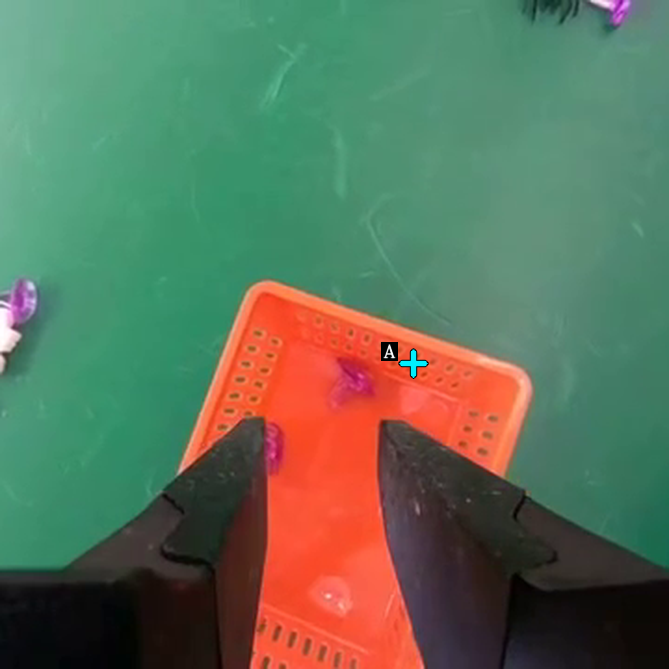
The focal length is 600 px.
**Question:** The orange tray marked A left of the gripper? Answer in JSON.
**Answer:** {"value": false}

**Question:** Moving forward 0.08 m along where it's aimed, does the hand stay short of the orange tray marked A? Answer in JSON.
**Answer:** {"value": true}

